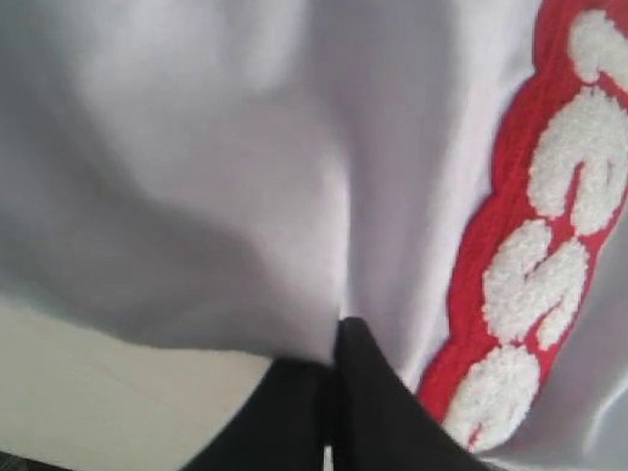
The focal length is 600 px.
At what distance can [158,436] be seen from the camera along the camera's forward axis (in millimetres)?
223

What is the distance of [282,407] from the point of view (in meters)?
0.085

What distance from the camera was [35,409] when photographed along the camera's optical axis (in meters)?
0.196

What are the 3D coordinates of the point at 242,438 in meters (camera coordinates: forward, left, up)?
(0.077, 0.009, -0.025)

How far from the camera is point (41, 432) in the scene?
0.666 ft

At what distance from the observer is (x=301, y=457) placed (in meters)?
0.074

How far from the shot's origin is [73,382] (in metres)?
0.195

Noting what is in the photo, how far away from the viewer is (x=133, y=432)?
21.7cm

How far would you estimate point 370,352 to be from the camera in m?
0.103

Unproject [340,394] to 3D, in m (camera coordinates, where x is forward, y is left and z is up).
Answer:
(0.097, -0.004, -0.025)

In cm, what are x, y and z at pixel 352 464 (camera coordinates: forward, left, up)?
(7.8, -0.5, -2.9)

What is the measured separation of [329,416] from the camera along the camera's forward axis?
107 mm

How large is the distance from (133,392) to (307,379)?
13.0 centimetres
